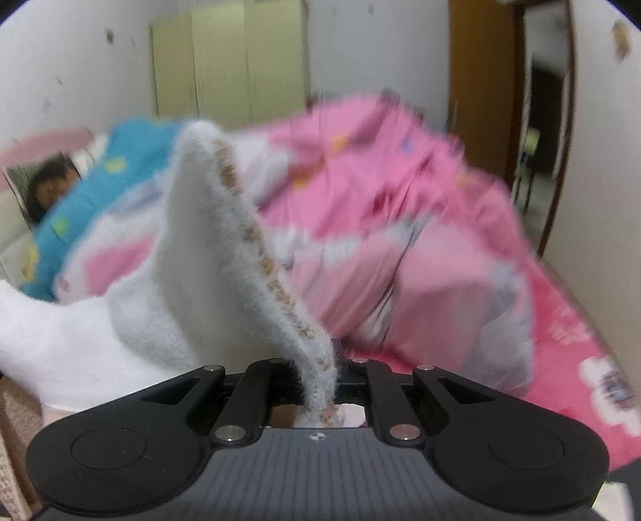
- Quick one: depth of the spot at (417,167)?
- Approx. 669 mm
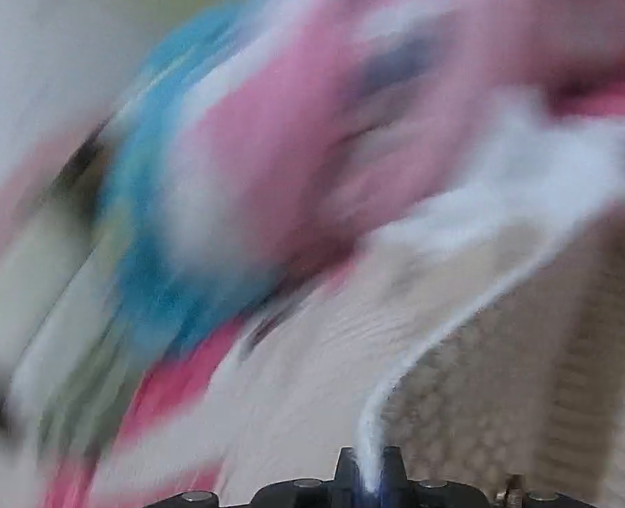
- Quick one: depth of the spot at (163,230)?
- Approx. 835 mm
